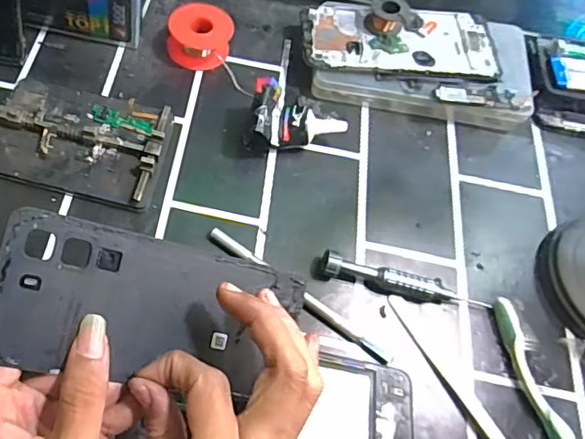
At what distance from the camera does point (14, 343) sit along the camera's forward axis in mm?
222

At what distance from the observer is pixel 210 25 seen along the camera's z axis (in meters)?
0.431

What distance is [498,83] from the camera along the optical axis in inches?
18.49

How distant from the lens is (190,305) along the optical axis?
27.2 centimetres

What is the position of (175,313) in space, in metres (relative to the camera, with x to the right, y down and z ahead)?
(-0.062, 0.048, 0.268)

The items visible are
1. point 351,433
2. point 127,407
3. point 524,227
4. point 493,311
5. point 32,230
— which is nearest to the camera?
point 32,230

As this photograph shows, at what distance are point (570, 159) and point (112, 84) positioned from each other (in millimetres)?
371

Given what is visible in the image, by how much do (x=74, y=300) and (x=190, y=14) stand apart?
0.918 feet

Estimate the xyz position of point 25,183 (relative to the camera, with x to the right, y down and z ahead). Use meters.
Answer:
(-0.192, -0.026, 0.345)

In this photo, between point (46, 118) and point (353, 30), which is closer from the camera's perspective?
point (46, 118)

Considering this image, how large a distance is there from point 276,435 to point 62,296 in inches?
4.52

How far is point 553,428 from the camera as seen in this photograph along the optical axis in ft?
1.205

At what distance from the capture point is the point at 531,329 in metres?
0.393

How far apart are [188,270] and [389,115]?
257 mm

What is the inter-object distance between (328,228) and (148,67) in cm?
19.9

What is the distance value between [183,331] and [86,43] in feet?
0.932

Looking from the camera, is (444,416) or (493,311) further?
(493,311)

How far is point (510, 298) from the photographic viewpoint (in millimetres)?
399

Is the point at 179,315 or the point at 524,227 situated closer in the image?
the point at 179,315

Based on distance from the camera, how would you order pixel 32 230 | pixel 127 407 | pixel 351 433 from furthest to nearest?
pixel 351 433
pixel 127 407
pixel 32 230

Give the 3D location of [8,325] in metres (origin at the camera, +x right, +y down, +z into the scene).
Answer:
(-0.130, 0.049, 0.220)

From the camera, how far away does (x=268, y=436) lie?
237 mm

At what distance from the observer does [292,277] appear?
0.308 metres
